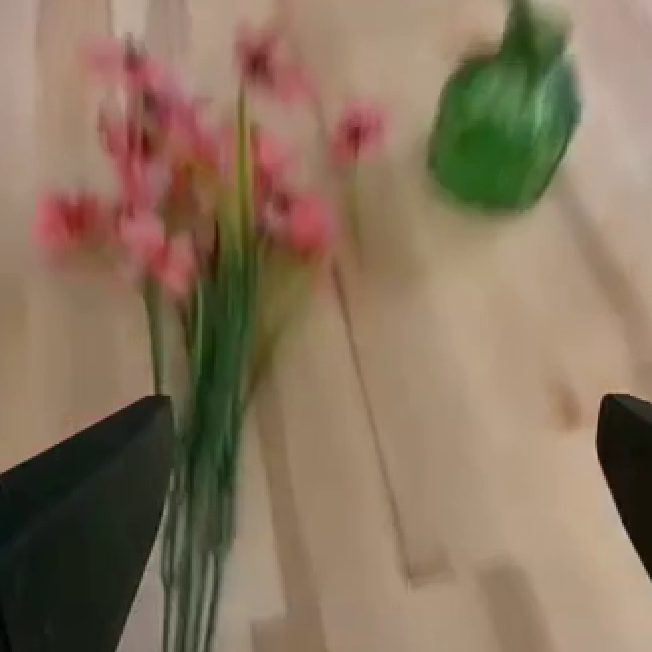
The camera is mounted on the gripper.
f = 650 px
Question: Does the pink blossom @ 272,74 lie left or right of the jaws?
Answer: left

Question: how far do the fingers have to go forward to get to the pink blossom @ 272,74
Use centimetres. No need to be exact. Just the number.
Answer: 29

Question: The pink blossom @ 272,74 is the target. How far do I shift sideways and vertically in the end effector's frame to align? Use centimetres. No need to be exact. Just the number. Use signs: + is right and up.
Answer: -5, +6

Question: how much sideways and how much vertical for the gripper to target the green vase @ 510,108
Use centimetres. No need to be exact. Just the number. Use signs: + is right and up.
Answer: +6, +4

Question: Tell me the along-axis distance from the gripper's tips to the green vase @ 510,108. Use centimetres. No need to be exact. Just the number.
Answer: 19

